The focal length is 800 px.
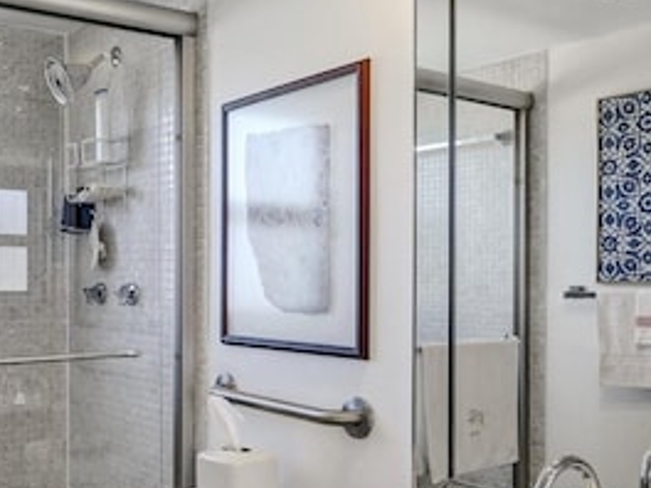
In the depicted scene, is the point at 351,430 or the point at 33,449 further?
the point at 33,449

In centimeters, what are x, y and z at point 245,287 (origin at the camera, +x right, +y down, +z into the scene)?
(-21, 11, 204)

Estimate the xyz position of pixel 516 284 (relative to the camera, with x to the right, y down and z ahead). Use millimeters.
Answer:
(339, 78, 1554)

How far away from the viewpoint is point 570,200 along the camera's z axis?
1478 mm

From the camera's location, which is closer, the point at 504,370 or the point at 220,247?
the point at 504,370

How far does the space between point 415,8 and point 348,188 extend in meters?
0.39

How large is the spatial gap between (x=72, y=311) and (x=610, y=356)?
56.4 inches

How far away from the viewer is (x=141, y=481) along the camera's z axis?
225cm

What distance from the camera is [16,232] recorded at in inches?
83.1

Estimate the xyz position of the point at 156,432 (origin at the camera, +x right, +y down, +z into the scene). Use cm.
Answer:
(-49, 55, 224)

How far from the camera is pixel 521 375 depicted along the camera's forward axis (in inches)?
60.5

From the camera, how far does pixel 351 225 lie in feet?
5.83

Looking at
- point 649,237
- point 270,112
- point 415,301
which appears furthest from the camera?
point 270,112

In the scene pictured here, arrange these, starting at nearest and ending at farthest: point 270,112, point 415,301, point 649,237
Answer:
point 649,237 < point 415,301 < point 270,112

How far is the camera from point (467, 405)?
1629 mm

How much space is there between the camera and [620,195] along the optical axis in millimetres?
1409

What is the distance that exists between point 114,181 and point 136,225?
0.47 ft

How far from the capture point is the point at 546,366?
1501mm

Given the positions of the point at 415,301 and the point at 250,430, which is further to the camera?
the point at 250,430

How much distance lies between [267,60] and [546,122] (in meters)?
0.76

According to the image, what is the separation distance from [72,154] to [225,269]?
570mm

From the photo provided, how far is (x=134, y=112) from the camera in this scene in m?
2.27

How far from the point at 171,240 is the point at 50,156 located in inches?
16.3
